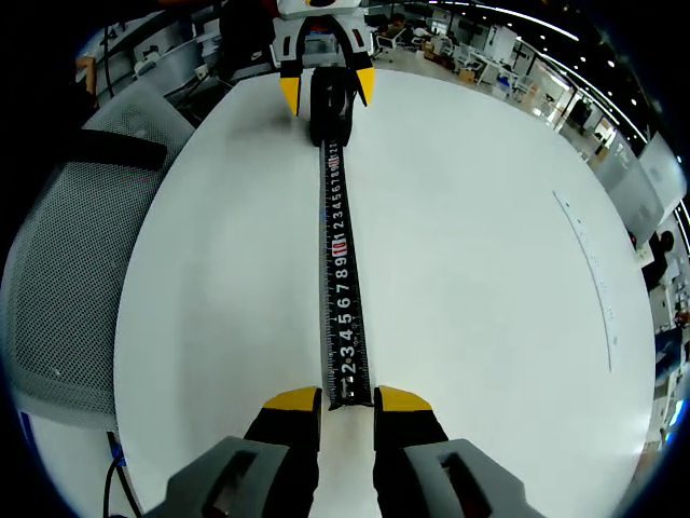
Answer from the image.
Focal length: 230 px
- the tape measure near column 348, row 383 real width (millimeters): 23
